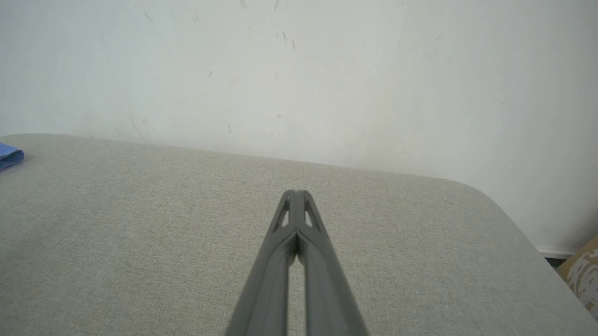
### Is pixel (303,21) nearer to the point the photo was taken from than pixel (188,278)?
no

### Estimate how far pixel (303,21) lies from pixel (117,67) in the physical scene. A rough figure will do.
45 cm

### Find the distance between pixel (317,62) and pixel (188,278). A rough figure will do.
It comes to 45 cm.

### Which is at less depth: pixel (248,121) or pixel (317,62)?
Pixel (317,62) sits closer.

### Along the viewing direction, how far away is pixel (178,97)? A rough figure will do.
Estimated at 56 cm.

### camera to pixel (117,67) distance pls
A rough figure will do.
Close to 53 cm.

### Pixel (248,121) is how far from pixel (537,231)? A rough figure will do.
The distance is about 87 cm.

